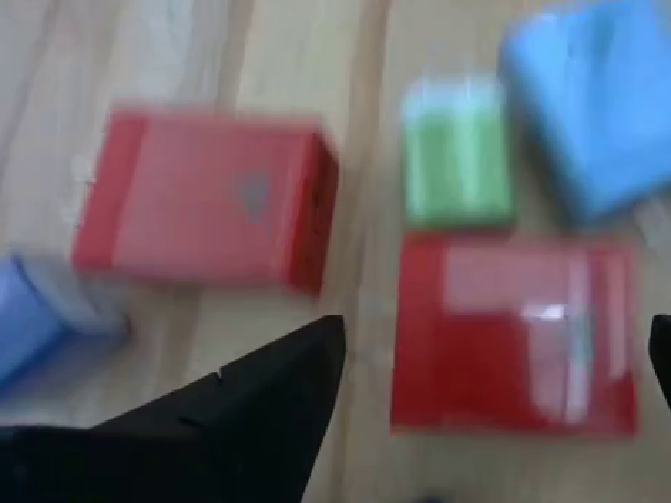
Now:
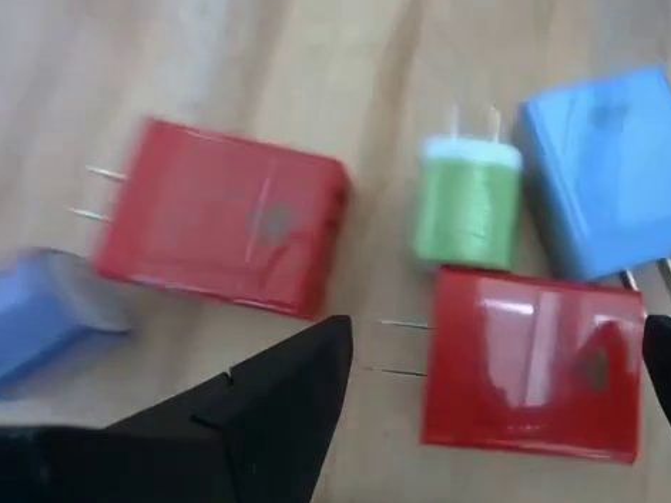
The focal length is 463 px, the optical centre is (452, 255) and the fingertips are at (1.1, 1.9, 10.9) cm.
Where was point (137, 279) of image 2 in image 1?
[119, 270]
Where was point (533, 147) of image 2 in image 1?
[519, 84]
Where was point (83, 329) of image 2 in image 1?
[67, 331]
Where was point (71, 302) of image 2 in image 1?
[52, 305]
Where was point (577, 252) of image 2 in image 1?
[578, 189]
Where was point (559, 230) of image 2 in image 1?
[557, 168]
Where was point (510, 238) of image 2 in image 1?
[508, 185]
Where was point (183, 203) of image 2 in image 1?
[156, 186]
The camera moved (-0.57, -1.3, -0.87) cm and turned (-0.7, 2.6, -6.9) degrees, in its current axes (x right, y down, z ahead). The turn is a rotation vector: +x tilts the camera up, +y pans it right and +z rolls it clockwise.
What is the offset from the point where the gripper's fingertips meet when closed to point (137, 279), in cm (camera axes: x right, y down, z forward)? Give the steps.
Match in image 1: (119, 270)
Lens distortion: small
Corrected for the turn = (119, 270) rotated by (0.7, -2.6, 6.9) degrees = (87, 222)
Parallax in y = 222 - 279 = -57 px
Pixels from centre = 222 - 255 = -33 px
Depth = (focal length · move down - pixels from centre · move ahead) / parallax = (463 · (-1.3) - (-33) · (-0.87)) / (-57) = (-601.9 - 28.71) / (-57) = -630.61 / (-57) = 11.1 cm
Right of the camera = (x - centre x) · depth / focal length = (137 - 452) · 11.1 / 463 = -7.6 cm
Down from the camera = (y - centre y) · depth / focal length = (279 - 255) · 11.1 / 463 = 0.6 cm
From the fingertips = (right, down, depth) - fingertips = (-7.6, 0.6, 11.1) - (1.1, 1.9, 10.9) = (-8.7, -1.3, 0.2) cm
Between the fingers? no
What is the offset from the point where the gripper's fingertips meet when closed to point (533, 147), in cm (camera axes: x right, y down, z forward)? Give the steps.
Match in image 1: (519, 84)
Lens distortion: small
Corrected for the turn = (519, 84) rotated by (0.7, -2.6, 6.9) degrees = (518, 87)
Parallax in y = 87 - 147 = -60 px
Pixels from centre = 87 - 255 = -168 px
Depth = (focal length · move down - pixels from centre · move ahead) / parallax = (463 · (-1.3) - (-168) · (-0.87)) / (-60) = (-601.9 - 146.16) / (-60) = -748.06 / (-60) = 12.5 cm
Right of the camera = (x - centre x) · depth / focal length = (533 - 452) · 12.5 / 463 = 2.2 cm
Down from the camera = (y - centre y) · depth / focal length = (147 - 255) · 12.5 / 463 = -2.9 cm
From the fingertips = (right, down, depth) - fingertips = (2.2, -2.9, 12.5) - (1.1, 1.9, 10.9) = (1.1, -4.8, 1.6) cm
Between the fingers? no
